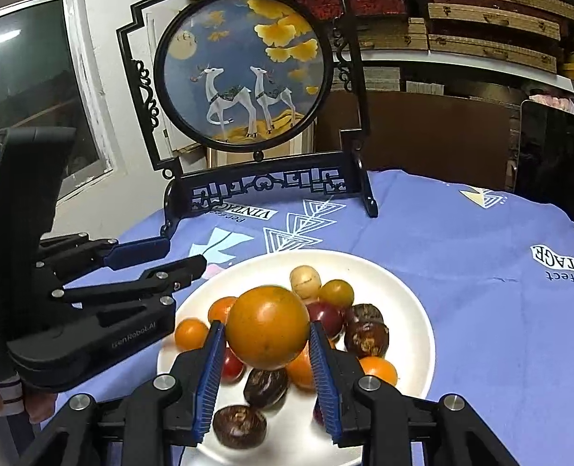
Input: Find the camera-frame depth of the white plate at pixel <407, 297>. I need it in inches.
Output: 10.5 in
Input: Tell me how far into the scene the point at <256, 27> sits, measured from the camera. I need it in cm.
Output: 38.6 cm
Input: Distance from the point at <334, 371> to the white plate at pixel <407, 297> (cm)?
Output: 21.3 cm
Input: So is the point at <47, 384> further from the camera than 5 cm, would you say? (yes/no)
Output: yes
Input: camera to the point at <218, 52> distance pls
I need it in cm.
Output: 40.9 cm
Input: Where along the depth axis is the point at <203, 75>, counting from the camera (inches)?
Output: 16.9 in
